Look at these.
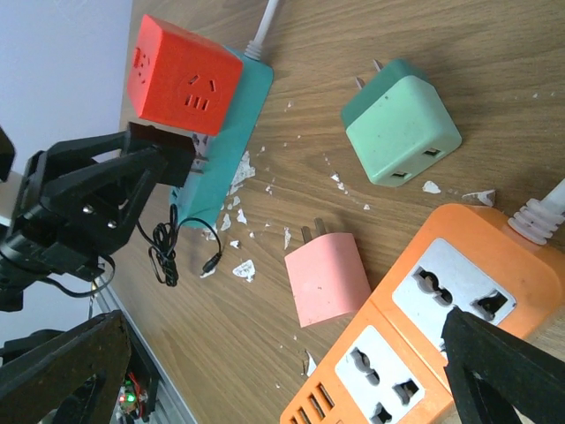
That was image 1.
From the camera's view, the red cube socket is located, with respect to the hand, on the left.
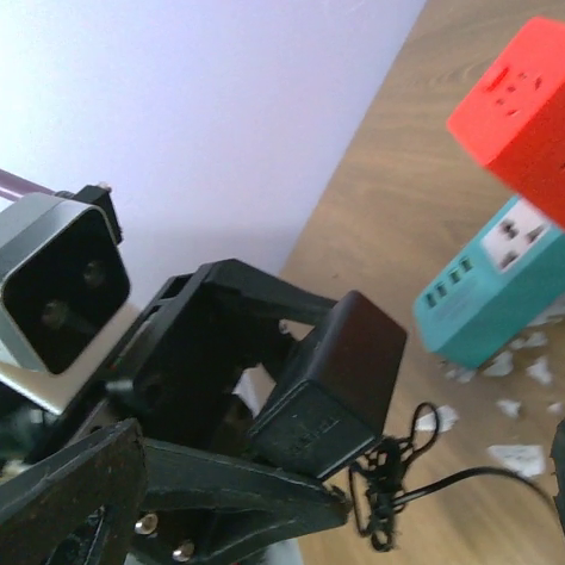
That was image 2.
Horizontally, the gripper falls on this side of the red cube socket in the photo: left
